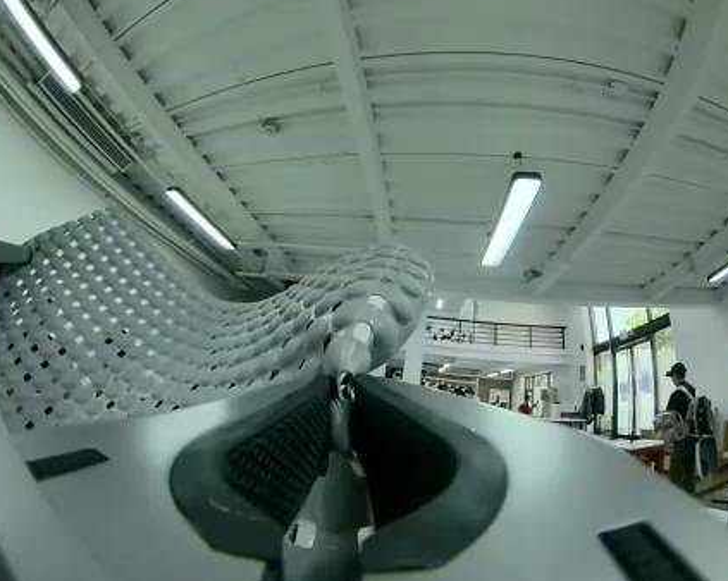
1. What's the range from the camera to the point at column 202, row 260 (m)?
It's roughly 3.34 m from the lens.
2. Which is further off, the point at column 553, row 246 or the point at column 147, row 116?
I think the point at column 553, row 246.
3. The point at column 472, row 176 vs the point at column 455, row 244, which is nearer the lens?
The point at column 472, row 176 sits closer.
